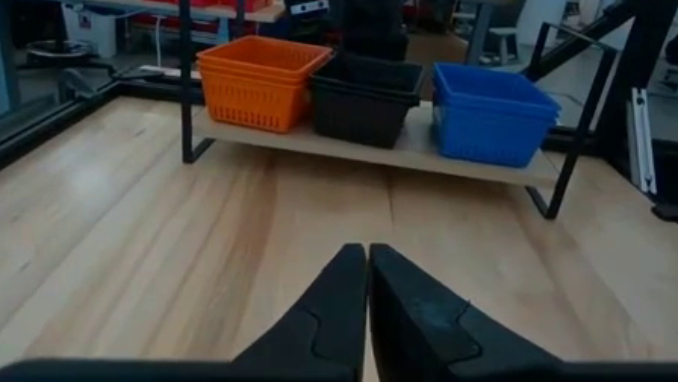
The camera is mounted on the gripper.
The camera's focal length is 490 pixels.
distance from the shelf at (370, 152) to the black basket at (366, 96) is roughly 61 mm
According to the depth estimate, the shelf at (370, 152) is 522 mm from the camera.
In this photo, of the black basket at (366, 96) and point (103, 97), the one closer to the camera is the black basket at (366, 96).
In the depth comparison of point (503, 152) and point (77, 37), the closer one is point (503, 152).
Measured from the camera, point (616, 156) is 719 mm away.
